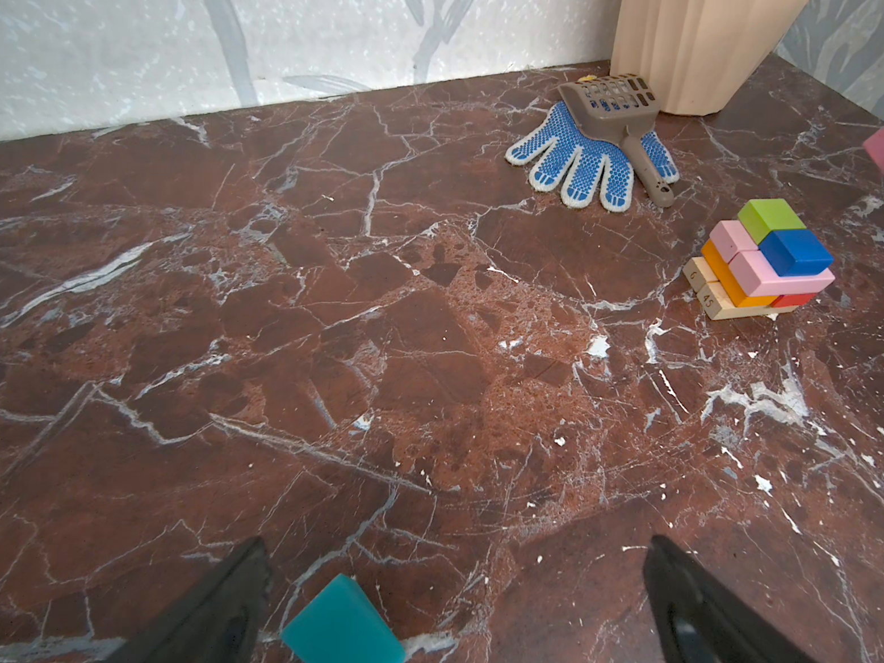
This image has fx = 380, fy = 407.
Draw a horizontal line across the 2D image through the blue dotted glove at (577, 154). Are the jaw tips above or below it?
Below.
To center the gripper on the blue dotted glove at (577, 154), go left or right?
Right.
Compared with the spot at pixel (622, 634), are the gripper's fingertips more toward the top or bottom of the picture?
Top.
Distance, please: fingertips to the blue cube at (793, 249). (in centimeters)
30.7 cm.
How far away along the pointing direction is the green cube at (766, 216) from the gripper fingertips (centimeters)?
22.4 cm.
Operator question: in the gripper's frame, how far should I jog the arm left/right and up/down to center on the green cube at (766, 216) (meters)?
0.231 m to the right / 0.037 m up.
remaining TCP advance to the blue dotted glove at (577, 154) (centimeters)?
36.8 cm.
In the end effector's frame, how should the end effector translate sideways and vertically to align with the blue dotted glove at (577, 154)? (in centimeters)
13.0 cm to the right / 6.9 cm up.
